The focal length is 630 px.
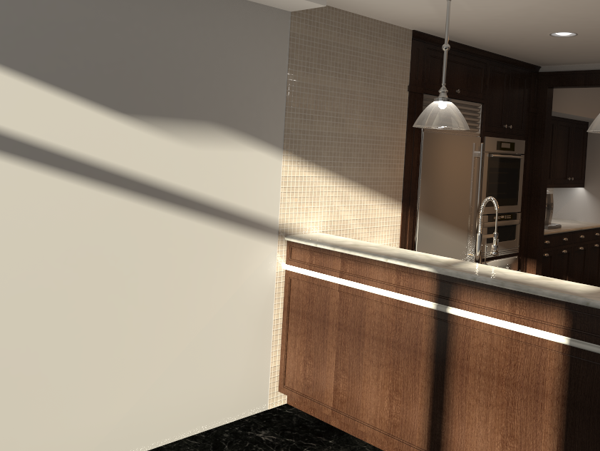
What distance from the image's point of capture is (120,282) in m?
3.27

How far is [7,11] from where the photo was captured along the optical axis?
2696mm

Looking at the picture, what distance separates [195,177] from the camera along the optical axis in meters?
3.49

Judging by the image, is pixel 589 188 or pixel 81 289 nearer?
pixel 81 289

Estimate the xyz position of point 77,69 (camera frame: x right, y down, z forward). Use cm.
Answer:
(-105, -73, 294)

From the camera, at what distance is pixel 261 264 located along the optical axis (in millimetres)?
3906

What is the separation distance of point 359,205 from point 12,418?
2.47 meters

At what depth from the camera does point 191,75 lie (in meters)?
3.37

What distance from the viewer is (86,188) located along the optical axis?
3.07 metres

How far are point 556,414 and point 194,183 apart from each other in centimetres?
211

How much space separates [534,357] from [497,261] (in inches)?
123

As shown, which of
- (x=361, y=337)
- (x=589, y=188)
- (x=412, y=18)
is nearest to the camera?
(x=361, y=337)

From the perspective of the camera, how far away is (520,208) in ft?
20.1

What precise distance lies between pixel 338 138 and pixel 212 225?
1131 mm

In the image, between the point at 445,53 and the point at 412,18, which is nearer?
the point at 445,53

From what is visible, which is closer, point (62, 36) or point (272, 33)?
point (62, 36)

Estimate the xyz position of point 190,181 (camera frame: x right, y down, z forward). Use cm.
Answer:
(-60, -24, 347)

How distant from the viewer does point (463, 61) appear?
516cm

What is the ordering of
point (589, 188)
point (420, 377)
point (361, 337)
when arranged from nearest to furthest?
point (420, 377) < point (361, 337) < point (589, 188)

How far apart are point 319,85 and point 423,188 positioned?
4.62ft

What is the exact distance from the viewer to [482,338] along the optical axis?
3062 millimetres

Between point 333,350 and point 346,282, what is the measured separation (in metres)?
0.43

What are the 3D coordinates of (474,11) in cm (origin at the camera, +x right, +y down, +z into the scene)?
(112, -137, 389)
